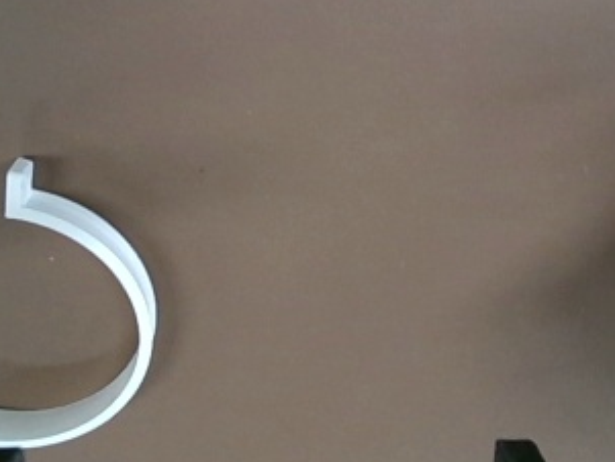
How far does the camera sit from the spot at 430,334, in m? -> 0.491
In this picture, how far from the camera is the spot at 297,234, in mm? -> 452
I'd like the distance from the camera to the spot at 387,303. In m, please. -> 0.478
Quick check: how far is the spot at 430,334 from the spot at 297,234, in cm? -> 10.8
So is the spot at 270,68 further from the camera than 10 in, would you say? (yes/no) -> yes
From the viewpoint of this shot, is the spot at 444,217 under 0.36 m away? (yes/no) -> no
